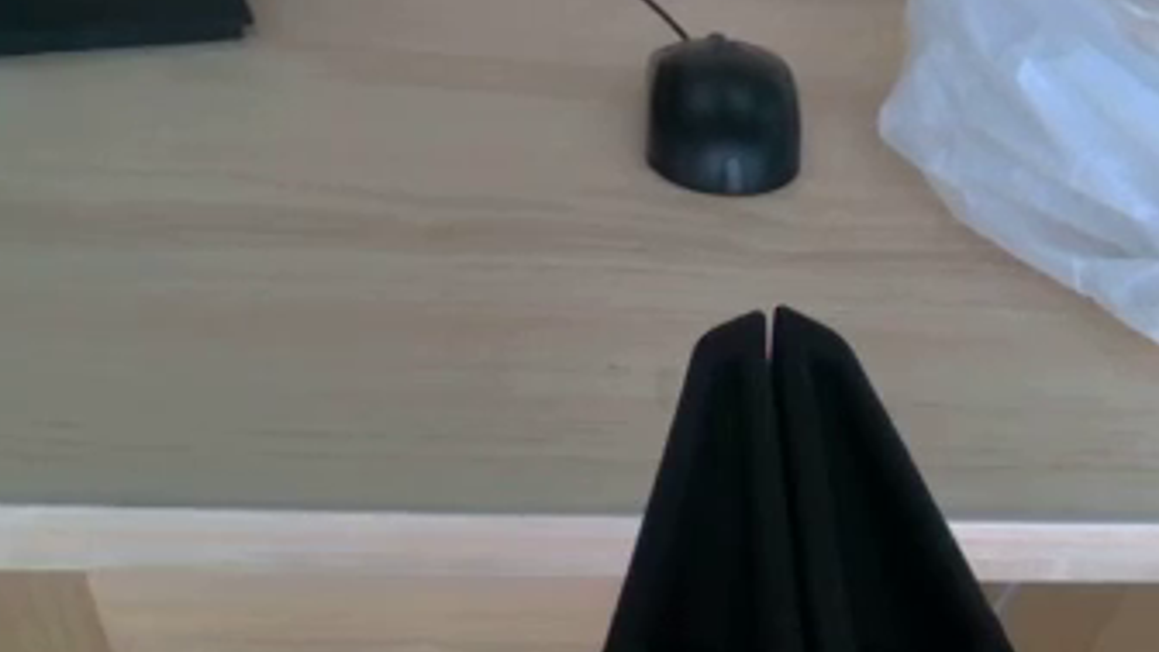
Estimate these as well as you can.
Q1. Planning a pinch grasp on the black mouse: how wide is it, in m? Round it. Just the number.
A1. 0.05

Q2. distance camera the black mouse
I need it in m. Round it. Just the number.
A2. 0.37

